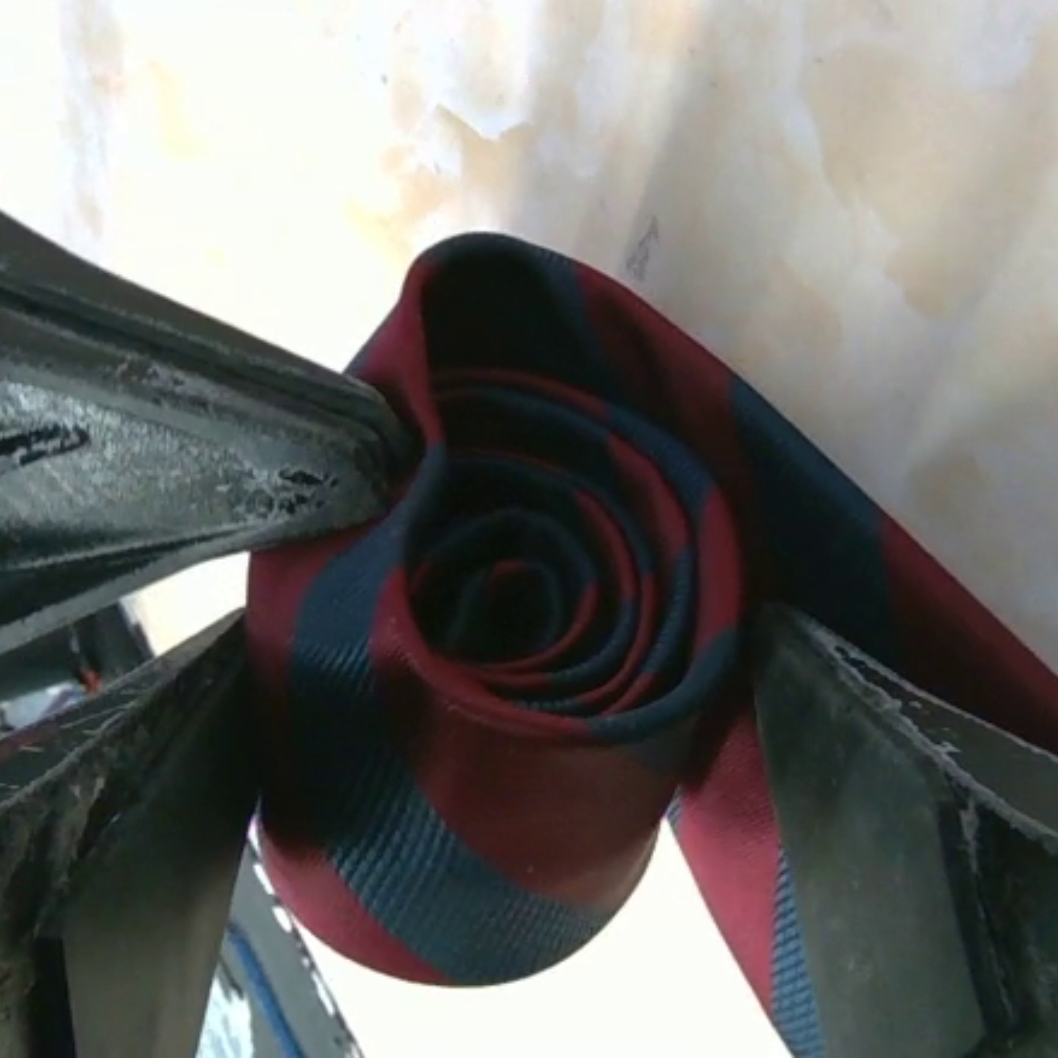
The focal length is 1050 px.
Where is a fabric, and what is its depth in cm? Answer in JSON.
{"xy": [509, 707], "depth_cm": 11.0}
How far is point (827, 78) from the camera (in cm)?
12.5
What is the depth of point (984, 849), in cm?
7.7
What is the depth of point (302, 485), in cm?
12.5
